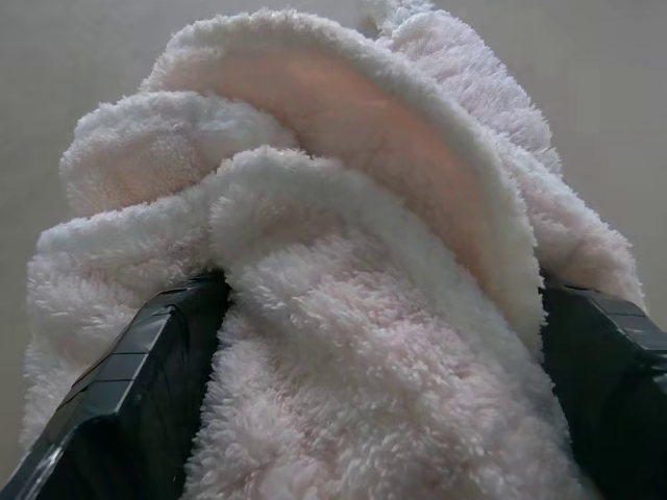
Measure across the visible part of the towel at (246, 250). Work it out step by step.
True size: about 12.2 cm
Endpoints: (35, 250), (630, 250)
Apparent size = 630 - 35 = 595 px
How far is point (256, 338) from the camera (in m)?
0.078
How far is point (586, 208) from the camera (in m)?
0.081
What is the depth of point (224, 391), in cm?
7.3
